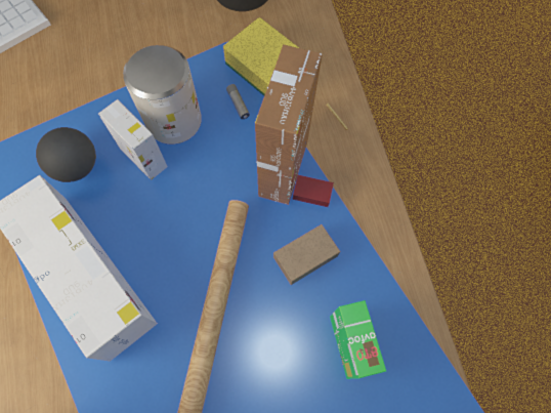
1. What's the range from the camera to the battery @ (238,101)?
[A] 102.4 cm
[B] 61.5 cm
[B] 61.5 cm
2. In this picture, how far from the camera is the ball @ (66,155)?
[A] 53.1 cm
[B] 79.8 cm
[A] 53.1 cm
3. How far does the camera sit from point (45,242)?
[A] 96.5 cm
[B] 48.2 cm
[B] 48.2 cm
4. What depth would a depth sensor at the camera report for point (85,210)?
[A] 57.2 cm
[B] 117.3 cm
[A] 57.2 cm
5. point (273,311) further from lens than the box @ (356,340)
[A] Yes
[B] No
[A] Yes
6. which of point (256,2) and point (171,352) does the camera see from farther away
[A] point (256,2)
[B] point (171,352)
[A] point (256,2)
7. Along the viewing direction, how far away is point (47,289)?
[A] 86.1 cm
[B] 46.5 cm
[C] 159.7 cm
[D] 25.1 cm
[B] 46.5 cm
8. The box @ (356,340) to the ball @ (66,155), how far?
[A] 62.0 cm
[B] 38.1 cm
[B] 38.1 cm
